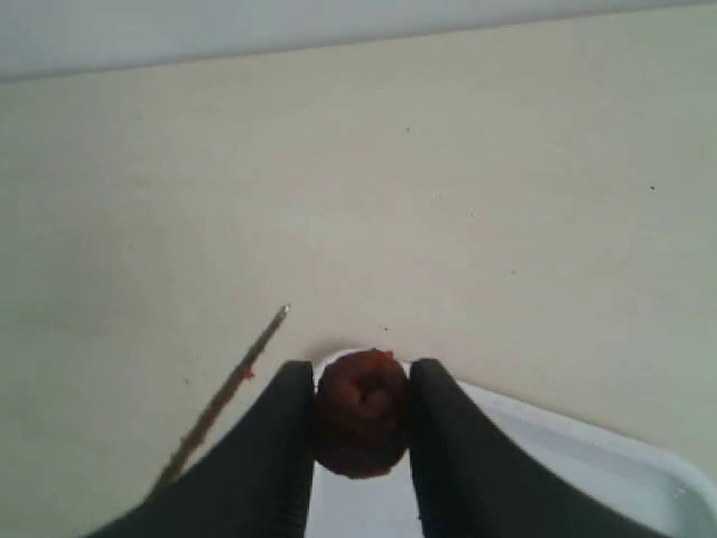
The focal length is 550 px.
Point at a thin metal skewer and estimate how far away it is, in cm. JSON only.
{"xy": [242, 370], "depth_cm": 33.0}
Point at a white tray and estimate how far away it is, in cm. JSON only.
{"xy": [639, 479], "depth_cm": 22.2}
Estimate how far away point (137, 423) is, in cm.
35.5
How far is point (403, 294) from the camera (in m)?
0.30
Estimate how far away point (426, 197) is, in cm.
30.6
